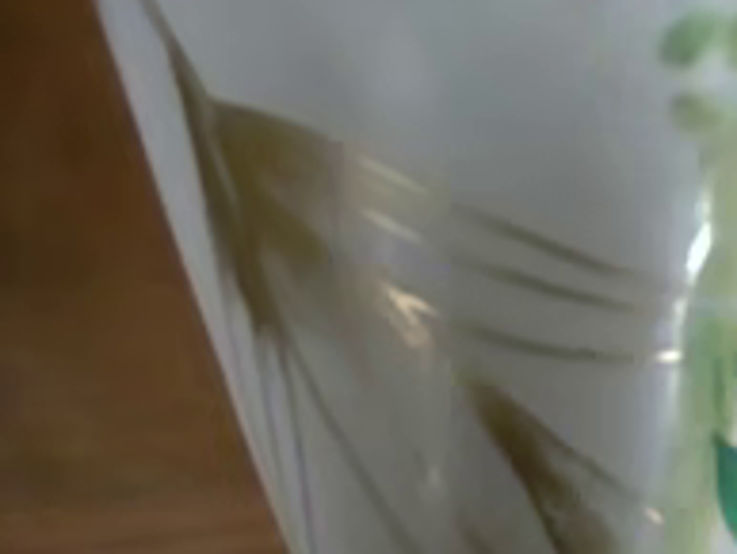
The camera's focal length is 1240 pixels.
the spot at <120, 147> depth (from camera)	237 mm
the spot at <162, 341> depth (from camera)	246 mm
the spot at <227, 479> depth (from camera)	252 mm
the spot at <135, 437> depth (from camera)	251 mm
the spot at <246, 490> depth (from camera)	252 mm
